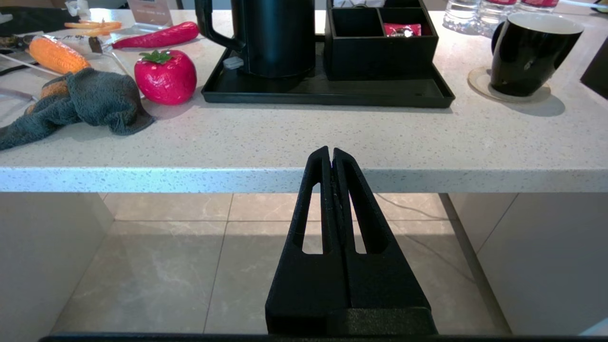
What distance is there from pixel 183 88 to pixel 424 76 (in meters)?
0.379

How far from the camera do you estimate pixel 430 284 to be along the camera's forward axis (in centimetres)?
120.8

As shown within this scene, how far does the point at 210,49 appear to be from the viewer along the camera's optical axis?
2.006ft

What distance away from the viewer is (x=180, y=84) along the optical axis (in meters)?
0.412

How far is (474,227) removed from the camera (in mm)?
1234

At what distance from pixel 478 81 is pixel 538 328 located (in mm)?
801

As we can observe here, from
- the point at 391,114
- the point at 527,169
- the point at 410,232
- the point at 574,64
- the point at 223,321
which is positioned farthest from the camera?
the point at 410,232

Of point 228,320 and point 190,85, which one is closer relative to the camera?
point 190,85

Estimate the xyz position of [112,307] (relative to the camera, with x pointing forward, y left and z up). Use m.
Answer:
(1.182, 0.730, -0.509)

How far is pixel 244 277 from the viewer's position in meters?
1.262

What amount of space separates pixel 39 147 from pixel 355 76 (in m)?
0.449

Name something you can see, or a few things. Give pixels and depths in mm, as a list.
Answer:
- cup [529,52]: 419 mm

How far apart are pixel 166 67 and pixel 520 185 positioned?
460mm

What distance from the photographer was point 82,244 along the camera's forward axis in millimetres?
1262

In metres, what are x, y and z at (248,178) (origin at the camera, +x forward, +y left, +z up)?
(0.352, 0.062, -0.005)

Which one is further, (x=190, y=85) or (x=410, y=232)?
(x=410, y=232)

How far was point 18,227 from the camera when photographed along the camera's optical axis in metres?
0.998

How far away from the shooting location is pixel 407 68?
0.510 meters
